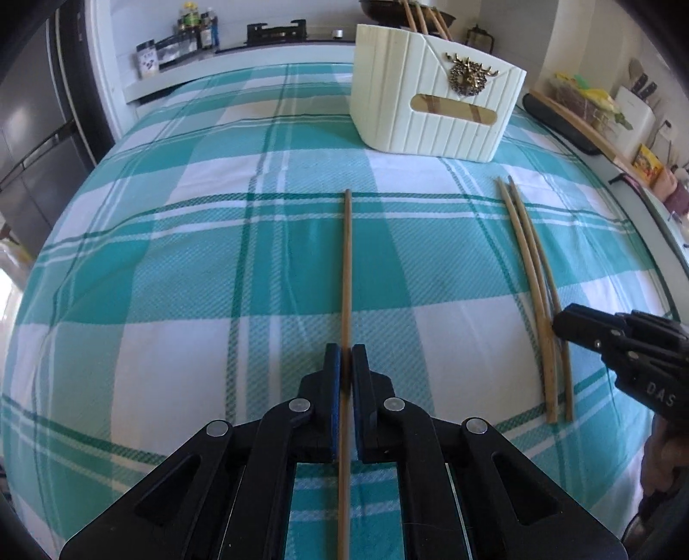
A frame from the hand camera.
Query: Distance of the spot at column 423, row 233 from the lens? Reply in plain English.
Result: The distance between the lens and the spot at column 423, row 233 is 6.9 in.
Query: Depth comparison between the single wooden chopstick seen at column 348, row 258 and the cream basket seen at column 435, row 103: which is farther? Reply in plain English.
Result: Measured from the camera, the farther of the single wooden chopstick seen at column 348, row 258 and the cream basket seen at column 435, row 103 is the cream basket.
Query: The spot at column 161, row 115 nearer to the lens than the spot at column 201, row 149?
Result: No.
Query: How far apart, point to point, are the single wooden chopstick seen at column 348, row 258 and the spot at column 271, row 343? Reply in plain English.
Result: Straight-line distance, the single wooden chopstick seen at column 348, row 258 to the spot at column 271, row 343: 2.6 in.
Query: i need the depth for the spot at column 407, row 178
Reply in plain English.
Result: From the lens, the spot at column 407, row 178 is about 8.2 in away.
